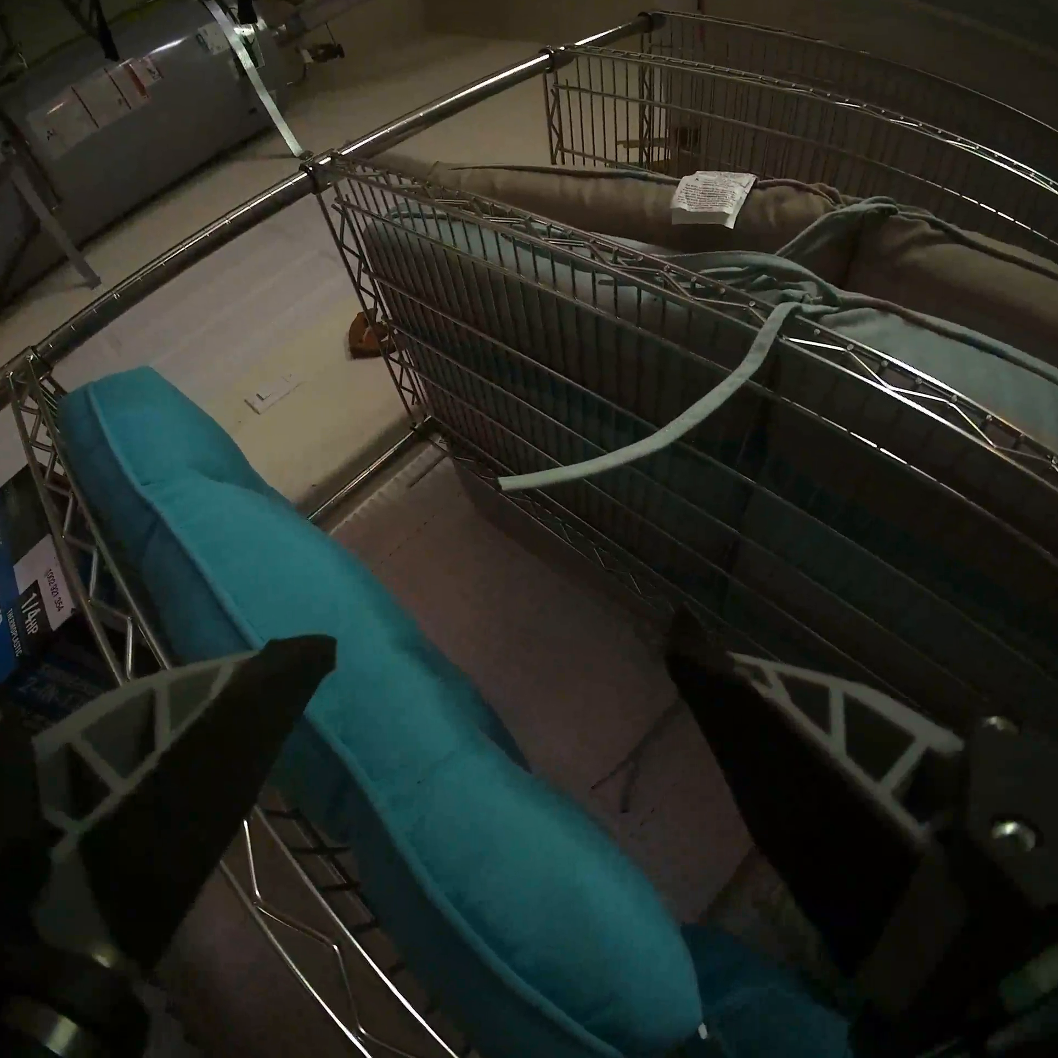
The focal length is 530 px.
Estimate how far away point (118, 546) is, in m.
0.273
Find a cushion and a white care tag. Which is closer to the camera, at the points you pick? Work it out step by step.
Cushion: pixel (551, 950), depth ≈ 16.1 cm
White care tag: pixel (707, 197), depth ≈ 38.3 cm
Depths: 16.1 < 38.3
Closer to the camera: cushion
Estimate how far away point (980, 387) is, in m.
0.258
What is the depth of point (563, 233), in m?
0.370
